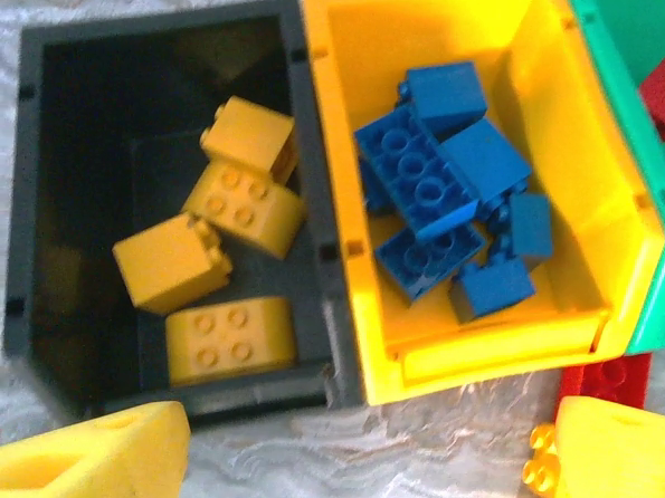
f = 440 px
(1) What's the camera's distance to the green bin at [643, 136] in millimetres? Digits only.
Solution: 176
(2) Does the TCP fall short of the blue bricks at [419, 175] after 64 mm along its heading?
Solution: Yes.
(3) Are the gripper fingertips closer than 300 mm to the black bin at [25, 192]?
Solution: Yes.
(4) Which way should you move, and how far in each direction, so you point directly at the blue bricks at [419, 175] in millimetres?
Solution: right by 24, up by 18
(5) What is the projected distance from the fingertips to the yellow bin at [581, 181] along the approach direction in millimetres? Digits only.
Solution: 124
